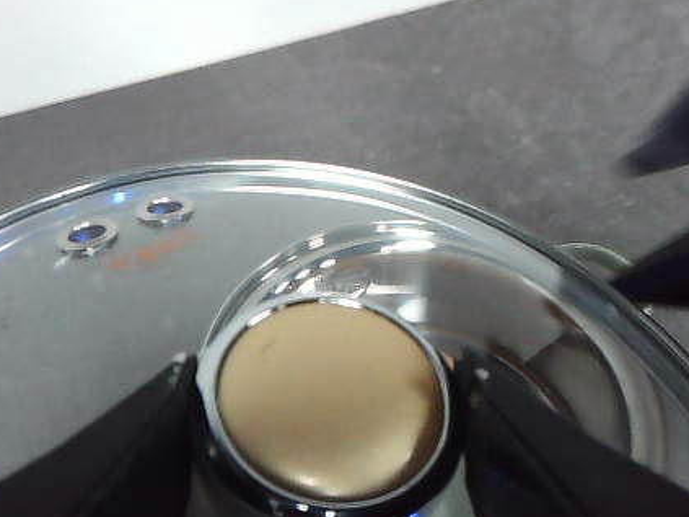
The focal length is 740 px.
(1) Checking: how far is the lid at <39, 326> from my camera right now?
[a] 34.7 centimetres [b] 19.4 centimetres
Solution: b
(2) Tell me the distance from the viewpoint to the spot at <466, 357>.
[a] 19.3 centimetres [b] 43.8 centimetres [c] 12.8 centimetres [d] 29.0 centimetres
Solution: c
(3) Can you tell how far the spot at <56, 511> is from the camera?
[a] 8.1 centimetres [b] 4.5 centimetres [c] 1.4 centimetres [d] 2.5 centimetres
Solution: a
(4) From where this photo was taken, how far away is the spot at <564, 183>?
[a] 69.3 centimetres [b] 18.9 centimetres [c] 29.2 centimetres [d] 44.9 centimetres
Solution: a
